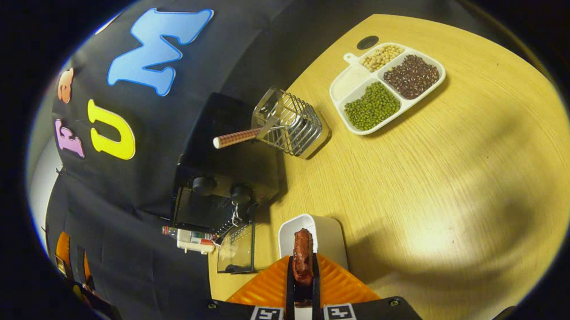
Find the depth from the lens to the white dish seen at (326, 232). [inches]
6.7

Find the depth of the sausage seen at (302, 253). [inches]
3.8

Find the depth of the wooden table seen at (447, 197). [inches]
4.2

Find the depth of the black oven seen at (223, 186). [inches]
11.1

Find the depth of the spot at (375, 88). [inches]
8.0

